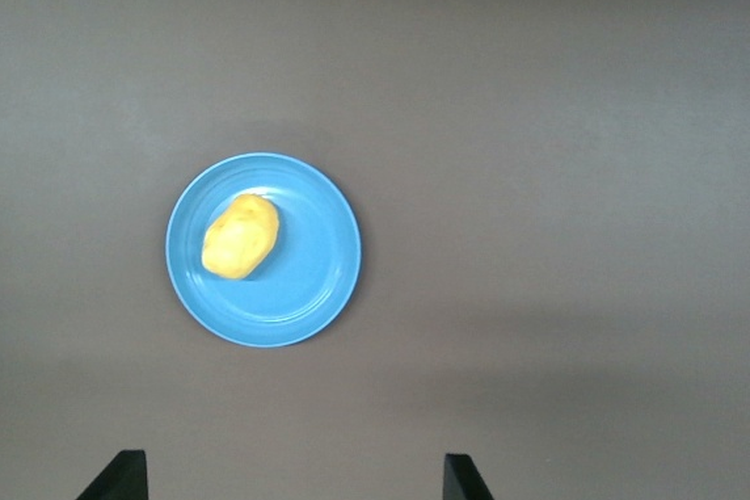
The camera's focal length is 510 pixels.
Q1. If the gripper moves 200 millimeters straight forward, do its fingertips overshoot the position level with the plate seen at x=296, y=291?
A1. no

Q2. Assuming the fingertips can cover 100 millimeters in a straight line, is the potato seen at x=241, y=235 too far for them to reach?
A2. yes

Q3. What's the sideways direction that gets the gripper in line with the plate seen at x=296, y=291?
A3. left

